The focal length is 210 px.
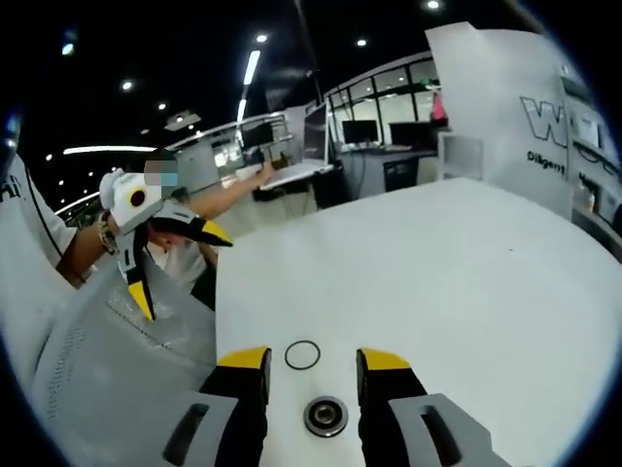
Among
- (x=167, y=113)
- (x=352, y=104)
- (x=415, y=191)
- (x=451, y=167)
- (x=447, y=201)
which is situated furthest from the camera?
(x=352, y=104)

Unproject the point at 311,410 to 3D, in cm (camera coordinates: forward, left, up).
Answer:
(14.8, 0.2, -15.0)

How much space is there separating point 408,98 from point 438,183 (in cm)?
301.0

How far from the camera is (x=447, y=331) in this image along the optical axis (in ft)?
0.684

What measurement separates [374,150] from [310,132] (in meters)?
1.675

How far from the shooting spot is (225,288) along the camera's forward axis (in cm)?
37.1

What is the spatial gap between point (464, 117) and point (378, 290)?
243.8 centimetres

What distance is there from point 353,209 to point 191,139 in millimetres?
5331

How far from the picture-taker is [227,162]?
4.561m

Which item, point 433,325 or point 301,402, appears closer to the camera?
point 301,402

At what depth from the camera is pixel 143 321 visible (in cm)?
21.1

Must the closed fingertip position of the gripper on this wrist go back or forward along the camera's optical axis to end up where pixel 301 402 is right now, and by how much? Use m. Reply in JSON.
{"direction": "forward", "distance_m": 0.048}

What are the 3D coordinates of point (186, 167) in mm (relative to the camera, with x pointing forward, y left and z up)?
(4251, 3275, 2083)

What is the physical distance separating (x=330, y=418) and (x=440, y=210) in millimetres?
585

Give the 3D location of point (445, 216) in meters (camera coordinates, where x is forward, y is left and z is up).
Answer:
(0.477, -0.363, 0.089)

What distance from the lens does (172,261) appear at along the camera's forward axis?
69.5 cm

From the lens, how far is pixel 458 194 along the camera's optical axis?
2.023ft

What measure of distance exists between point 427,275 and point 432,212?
0.293 meters

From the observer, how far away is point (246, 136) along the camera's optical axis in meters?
3.012

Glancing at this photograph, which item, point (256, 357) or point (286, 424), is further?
point (286, 424)

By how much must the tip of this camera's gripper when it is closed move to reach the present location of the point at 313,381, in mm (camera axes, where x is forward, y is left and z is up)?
(68, 4, -85)

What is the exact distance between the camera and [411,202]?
0.593 meters

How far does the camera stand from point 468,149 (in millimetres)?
1136

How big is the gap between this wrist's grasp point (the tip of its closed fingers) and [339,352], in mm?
119

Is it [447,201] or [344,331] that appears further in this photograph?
[447,201]

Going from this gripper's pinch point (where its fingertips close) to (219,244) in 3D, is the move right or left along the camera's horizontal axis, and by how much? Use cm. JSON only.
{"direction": "left", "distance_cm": 12.9}

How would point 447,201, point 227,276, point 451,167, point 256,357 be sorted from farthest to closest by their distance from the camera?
point 451,167
point 447,201
point 227,276
point 256,357
